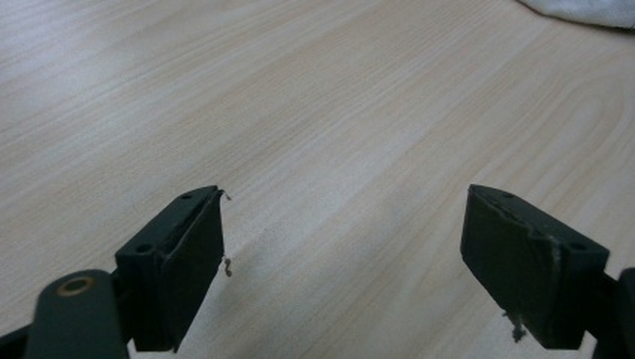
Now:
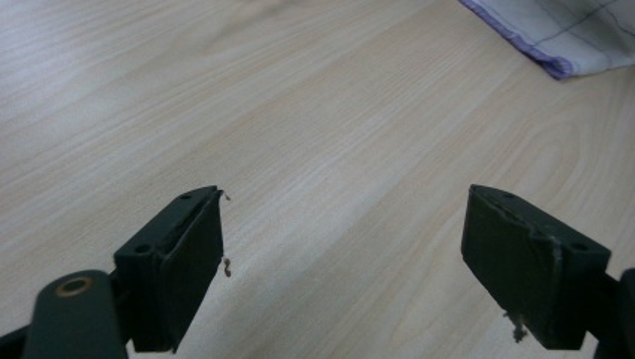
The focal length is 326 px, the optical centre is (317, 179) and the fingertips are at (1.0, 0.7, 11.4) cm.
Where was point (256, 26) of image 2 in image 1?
out of view
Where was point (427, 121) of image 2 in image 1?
[455, 75]
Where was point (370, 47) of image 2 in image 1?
[394, 2]
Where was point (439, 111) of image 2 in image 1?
[468, 65]
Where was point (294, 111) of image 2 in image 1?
[315, 64]
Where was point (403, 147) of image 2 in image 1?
[430, 100]
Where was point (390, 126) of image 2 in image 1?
[415, 79]
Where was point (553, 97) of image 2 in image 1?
[594, 51]
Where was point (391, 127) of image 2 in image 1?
[417, 81]
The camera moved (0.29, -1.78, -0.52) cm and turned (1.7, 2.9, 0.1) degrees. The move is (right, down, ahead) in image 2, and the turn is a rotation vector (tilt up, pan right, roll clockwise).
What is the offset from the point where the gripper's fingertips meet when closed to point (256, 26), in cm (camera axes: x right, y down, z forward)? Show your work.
In image 1: out of view, so can't triangulate
Estimated depth ~ 20.8 cm
Right of the camera = (x - centre x) * depth / focal length = (256 - 317) * 20.8 / 326 = -3.9 cm
Down from the camera = (y - centre y) * depth / focal length = (26 - 179) * 20.8 / 326 = -9.8 cm
Offset = (right, down, depth) - fingertips = (-3.9, -9.8, 20.8) - (1.0, 0.7, 11.4) = (-4.9, -10.5, 9.4) cm
Between the fingers? no
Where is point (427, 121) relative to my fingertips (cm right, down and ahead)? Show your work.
In image 1: (455, 75)
Lens distortion: small
Without the rotation = (455, 75) rotated by (-1.7, -2.9, -0.1) degrees = (435, 87)
Shift in y = 87 - 121 = -34 px
Pixels from centre = 87 - 179 = -92 px
Depth = (focal length * move down - pixels from centre * move ahead) / shift = (326 * (-1.78) - (-92) * (-0.52)) / (-34) = (-580.28 - 47.84) / (-34) = -628.12 / (-34) = 18.5 cm
Right of the camera = (x - centre x) * depth / focal length = (427 - 317) * 18.5 / 326 = 6.2 cm
Down from the camera = (y - centre y) * depth / focal length = (121 - 179) * 18.5 / 326 = -3.3 cm
Offset = (right, down, depth) - fingertips = (6.2, -3.3, 18.5) - (1.0, 0.7, 11.4) = (5.2, -4.0, 7.1) cm
Between the fingers? no
